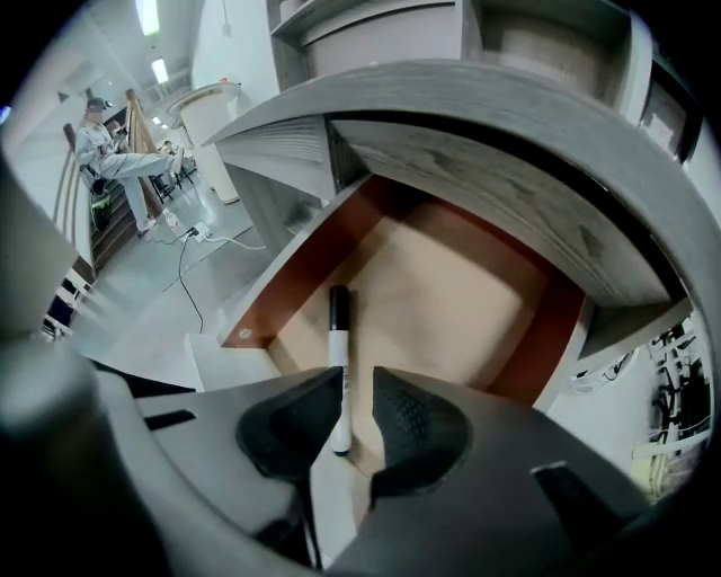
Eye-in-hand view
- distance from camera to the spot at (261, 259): 34.6 in
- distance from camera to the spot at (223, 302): 33.1 in
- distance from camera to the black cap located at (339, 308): 5.7 in
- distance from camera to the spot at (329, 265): 6.4 in
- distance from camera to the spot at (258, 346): 6.2 in
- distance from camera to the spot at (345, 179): 4.9 in
